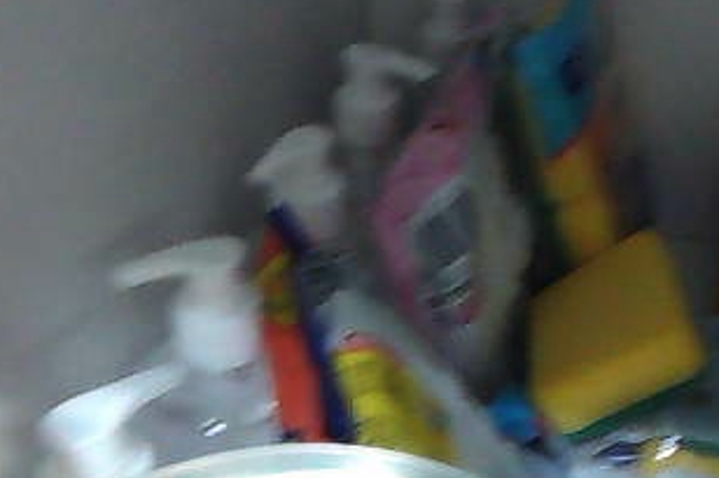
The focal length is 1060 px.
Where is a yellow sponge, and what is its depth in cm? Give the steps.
Position in the image: (615, 341)
Opposite edges: (531, 369), (683, 296)
Size in pixels = √((683 - 531)² + (369 - 296)²) = 169 px
True size ≈ 7.0 cm
Distance = focal length · true size / size in pixels = 1060 · 7.0 / 169 = 43.9 cm
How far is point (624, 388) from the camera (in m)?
0.43
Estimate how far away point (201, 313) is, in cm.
34.8
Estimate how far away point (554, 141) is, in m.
0.48
